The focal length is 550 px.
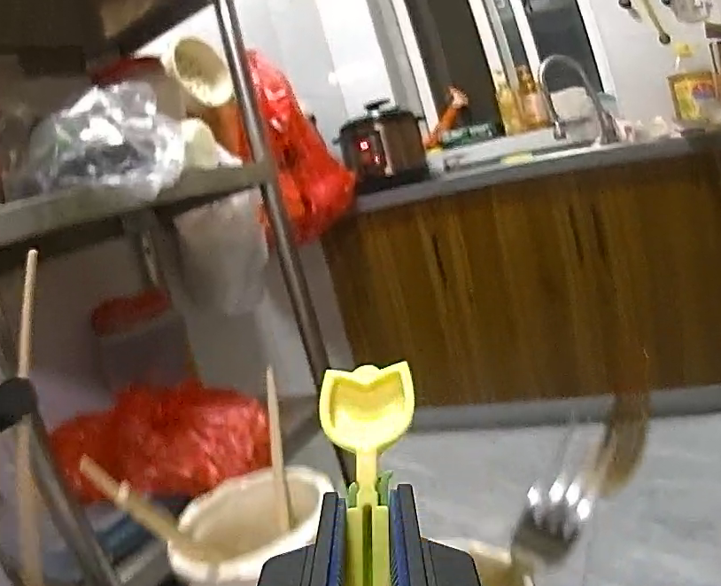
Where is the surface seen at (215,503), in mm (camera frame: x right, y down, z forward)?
(-73, 104, 252)

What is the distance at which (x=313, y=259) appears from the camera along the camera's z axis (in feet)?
5.564

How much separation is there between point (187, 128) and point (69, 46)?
1.419 ft

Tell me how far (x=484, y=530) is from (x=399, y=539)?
1203 millimetres

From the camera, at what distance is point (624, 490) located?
1.141 metres

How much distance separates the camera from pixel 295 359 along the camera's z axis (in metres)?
1.511

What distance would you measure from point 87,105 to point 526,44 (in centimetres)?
181.2

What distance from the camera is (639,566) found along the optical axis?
2.893 feet

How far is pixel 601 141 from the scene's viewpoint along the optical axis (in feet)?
5.374

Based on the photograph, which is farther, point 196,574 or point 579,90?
point 579,90

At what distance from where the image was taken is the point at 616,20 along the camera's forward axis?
5.347 feet

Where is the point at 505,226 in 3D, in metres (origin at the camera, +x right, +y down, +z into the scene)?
(0.396, -0.190, 1.468)

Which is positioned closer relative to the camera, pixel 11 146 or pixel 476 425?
pixel 11 146

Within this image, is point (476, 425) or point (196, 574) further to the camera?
point (476, 425)

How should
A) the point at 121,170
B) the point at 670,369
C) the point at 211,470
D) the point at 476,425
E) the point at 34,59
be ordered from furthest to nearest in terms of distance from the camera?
the point at 476,425 → the point at 670,369 → the point at 34,59 → the point at 211,470 → the point at 121,170

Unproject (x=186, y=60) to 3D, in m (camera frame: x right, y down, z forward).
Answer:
(-0.429, -0.593, 1.234)

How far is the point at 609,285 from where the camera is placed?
4.525 feet

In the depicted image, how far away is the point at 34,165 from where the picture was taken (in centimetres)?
58.0

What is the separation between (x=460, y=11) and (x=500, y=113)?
46.6 centimetres

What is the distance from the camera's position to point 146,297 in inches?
37.36

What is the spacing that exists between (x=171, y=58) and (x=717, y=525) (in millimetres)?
1615

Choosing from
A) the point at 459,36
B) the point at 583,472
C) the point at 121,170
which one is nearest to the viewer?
the point at 583,472

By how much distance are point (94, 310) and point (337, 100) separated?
134.9 cm
